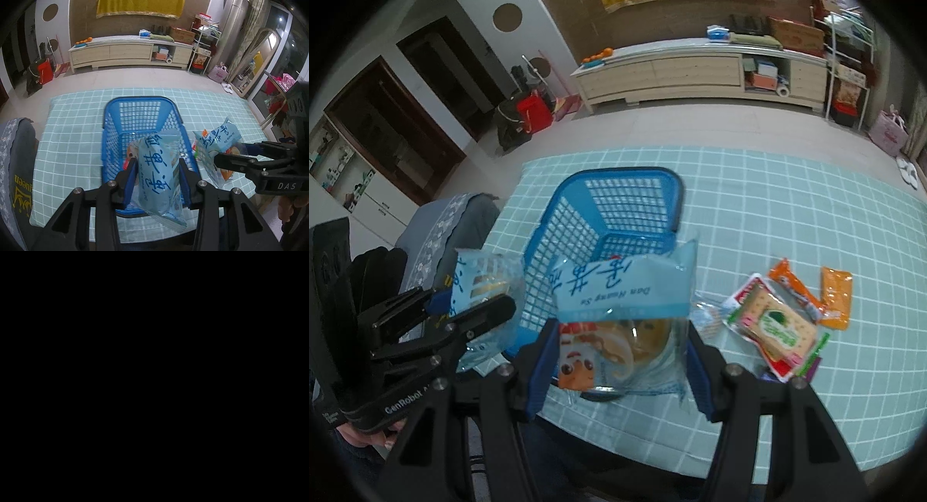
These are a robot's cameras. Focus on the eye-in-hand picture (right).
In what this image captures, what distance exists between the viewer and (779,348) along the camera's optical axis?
8.68 inches

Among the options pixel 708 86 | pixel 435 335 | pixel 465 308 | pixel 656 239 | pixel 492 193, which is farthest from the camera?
pixel 492 193

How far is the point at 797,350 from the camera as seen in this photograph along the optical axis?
0.207 metres

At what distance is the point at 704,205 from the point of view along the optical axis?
368 mm

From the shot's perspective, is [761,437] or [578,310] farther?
[761,437]

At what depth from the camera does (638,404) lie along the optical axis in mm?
268

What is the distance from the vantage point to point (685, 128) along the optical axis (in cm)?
112.3

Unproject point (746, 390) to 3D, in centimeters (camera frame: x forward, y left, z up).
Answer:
(6.1, -4.2, -4.2)

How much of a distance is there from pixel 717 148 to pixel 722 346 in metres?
0.377

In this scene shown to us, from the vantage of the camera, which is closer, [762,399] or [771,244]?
[762,399]

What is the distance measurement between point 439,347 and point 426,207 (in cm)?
122.3

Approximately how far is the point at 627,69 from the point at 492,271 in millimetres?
1576

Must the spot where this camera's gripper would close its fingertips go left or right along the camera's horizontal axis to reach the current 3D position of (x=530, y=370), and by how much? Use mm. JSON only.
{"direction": "left", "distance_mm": 33}

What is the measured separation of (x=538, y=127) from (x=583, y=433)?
2075 millimetres

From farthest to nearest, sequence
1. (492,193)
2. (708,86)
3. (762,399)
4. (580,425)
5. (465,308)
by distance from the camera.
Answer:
(492,193), (708,86), (580,425), (465,308), (762,399)

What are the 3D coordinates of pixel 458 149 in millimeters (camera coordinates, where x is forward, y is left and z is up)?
(2180, 1988, 1407)

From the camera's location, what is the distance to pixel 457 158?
2.258 metres

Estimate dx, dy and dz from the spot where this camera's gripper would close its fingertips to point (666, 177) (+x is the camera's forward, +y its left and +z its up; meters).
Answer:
(0.131, -0.055, 0.137)

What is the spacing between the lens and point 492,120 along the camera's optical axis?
260.3 cm

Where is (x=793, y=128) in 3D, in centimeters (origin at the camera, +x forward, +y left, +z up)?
(89.9, -97.9, 75.9)

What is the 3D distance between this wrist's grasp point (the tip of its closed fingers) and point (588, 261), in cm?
26.2

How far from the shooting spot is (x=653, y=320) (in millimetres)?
97

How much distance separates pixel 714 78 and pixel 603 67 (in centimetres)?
70.4

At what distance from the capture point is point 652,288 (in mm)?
100

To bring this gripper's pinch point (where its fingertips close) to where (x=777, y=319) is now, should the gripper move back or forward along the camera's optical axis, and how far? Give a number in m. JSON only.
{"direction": "forward", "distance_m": 0.106}

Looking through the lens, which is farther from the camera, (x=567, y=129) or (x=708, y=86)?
(x=567, y=129)

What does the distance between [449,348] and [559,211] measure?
0.250 meters
